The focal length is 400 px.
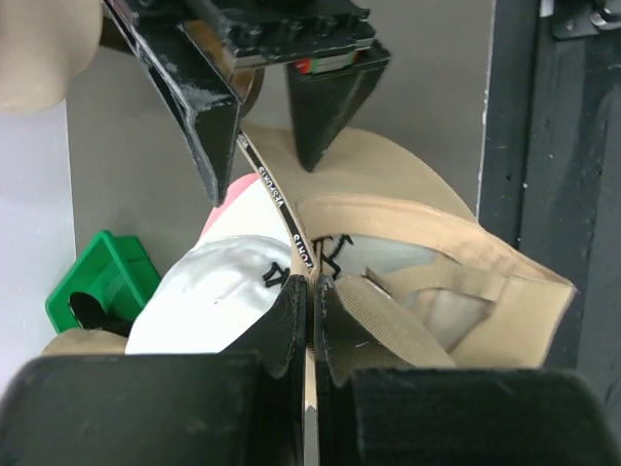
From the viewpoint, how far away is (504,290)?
220mm

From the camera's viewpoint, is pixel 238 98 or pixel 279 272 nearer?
pixel 238 98

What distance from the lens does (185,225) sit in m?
0.608

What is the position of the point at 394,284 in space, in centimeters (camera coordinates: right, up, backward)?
(4.4, -2.7, -21.1)

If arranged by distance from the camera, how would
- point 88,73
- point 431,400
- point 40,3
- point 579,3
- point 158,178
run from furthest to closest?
point 88,73
point 158,178
point 579,3
point 40,3
point 431,400

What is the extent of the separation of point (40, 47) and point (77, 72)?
0.057 m

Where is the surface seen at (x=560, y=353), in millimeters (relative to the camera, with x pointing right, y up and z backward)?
(242, -117, -384)

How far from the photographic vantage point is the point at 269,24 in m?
0.158

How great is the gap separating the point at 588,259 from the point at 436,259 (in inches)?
8.98

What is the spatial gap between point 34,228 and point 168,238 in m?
0.268

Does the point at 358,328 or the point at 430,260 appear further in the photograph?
the point at 430,260

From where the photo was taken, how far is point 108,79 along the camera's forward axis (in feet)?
2.140

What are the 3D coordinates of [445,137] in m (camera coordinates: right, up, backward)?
(0.140, 0.099, -0.415)

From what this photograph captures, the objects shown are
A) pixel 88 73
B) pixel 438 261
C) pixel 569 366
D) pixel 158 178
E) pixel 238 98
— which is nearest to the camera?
pixel 238 98

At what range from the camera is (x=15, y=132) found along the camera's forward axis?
2.145 ft

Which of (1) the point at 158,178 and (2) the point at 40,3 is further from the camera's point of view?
(1) the point at 158,178

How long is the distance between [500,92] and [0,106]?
1.394 ft

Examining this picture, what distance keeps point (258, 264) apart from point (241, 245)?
0.028 m

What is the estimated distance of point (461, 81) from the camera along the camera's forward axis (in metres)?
0.402

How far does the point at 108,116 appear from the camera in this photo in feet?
2.177

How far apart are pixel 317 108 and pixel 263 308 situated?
0.515ft

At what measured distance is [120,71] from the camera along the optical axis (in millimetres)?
635

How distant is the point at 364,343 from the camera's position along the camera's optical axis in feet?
0.278
